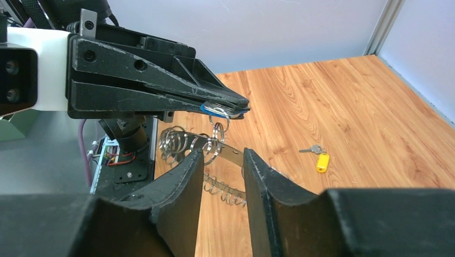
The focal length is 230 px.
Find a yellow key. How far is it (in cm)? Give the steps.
Position in the image: (323, 160)
Edges: (320, 172), (325, 152)
Size in the image = √((325 - 320)² + (172 - 152)²) = 21 px
Real size ≈ 4.6 cm
Distance from the camera = focal length · real size / size in the image = 230 · 4.6 / 21 = 50.4 cm
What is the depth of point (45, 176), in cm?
50.9
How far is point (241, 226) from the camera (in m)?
0.420
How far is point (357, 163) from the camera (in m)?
0.493
